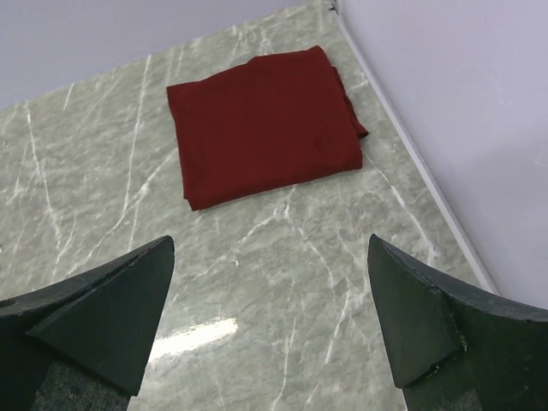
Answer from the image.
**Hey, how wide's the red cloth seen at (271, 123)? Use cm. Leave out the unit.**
25.2

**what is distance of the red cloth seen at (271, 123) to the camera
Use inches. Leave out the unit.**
18.4

